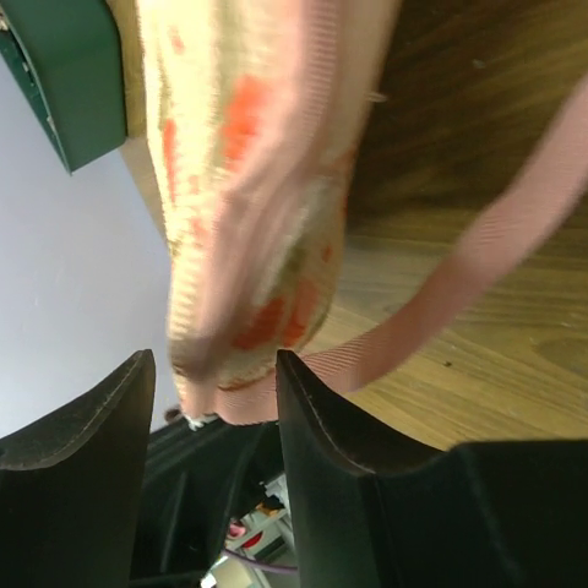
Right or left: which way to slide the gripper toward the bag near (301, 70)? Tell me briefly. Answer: Right, that's it.
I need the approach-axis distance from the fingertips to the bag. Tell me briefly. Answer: The bag: 32 mm.
